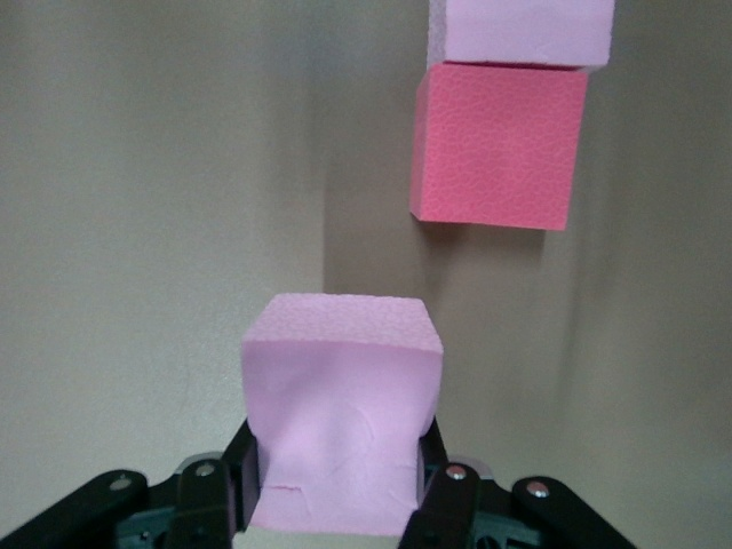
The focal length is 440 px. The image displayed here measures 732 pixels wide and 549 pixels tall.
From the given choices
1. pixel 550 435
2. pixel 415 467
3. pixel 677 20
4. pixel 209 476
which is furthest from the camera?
pixel 550 435

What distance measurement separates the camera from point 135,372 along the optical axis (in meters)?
0.248

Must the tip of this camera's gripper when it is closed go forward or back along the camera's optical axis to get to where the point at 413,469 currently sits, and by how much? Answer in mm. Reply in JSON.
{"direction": "back", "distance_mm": 27}

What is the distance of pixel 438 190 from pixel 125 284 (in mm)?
174

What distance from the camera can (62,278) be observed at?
9.21 inches

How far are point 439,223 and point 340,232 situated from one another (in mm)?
53

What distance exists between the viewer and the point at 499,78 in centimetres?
16.5

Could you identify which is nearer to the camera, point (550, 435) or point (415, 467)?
point (415, 467)

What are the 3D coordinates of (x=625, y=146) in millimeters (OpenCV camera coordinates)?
(133, -69, 229)

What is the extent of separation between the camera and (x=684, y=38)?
218 millimetres

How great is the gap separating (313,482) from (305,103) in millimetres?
172

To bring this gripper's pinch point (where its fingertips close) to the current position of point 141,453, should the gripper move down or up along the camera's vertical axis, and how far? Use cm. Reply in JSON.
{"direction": "down", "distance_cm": 4.0}

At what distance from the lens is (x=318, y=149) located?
0.736 ft

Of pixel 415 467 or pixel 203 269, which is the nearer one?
pixel 415 467

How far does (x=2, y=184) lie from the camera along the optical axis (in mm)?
222

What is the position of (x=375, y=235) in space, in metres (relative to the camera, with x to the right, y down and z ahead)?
(0.003, -0.023, 0.235)

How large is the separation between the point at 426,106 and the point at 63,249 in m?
0.198

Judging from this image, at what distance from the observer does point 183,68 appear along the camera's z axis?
0.213 m

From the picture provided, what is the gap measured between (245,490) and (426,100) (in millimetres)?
153

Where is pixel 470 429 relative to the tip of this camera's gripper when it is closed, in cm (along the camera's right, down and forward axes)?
(7.1, 2.8, 10.0)

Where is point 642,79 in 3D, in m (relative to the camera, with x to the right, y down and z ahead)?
(0.138, -0.101, 0.222)

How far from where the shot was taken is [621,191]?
234mm

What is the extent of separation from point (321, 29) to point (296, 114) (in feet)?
0.136

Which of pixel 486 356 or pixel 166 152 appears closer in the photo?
pixel 166 152

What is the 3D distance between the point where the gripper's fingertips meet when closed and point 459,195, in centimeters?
10.6

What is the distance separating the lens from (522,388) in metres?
0.260

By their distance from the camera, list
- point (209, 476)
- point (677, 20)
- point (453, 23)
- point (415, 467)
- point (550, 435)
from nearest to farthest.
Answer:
point (209, 476)
point (415, 467)
point (453, 23)
point (677, 20)
point (550, 435)
